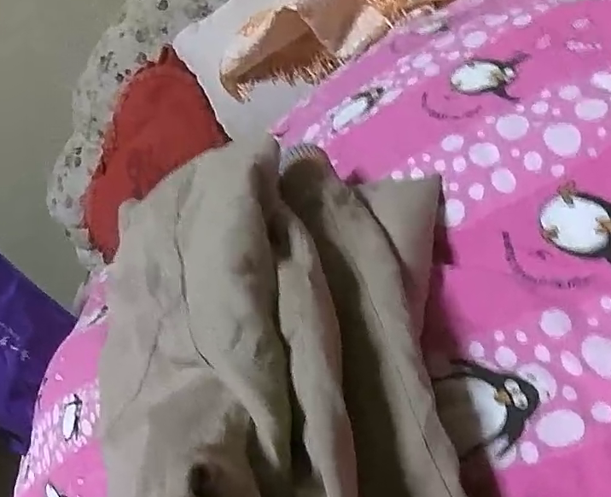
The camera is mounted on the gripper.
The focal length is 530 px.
what depth is the spot at 388,330 at
A rough figure will do.

211 millimeters.

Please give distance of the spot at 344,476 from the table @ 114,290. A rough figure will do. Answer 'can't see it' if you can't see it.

can't see it

How far is the spot at 465,426 from the beige garment @ 282,387? A rough figure will do. Answer 'can't see it' if you can't see it.

79 millimeters.

what is distance of the spot at 593,124 to the camera
A rough figure will do.

232 millimeters.

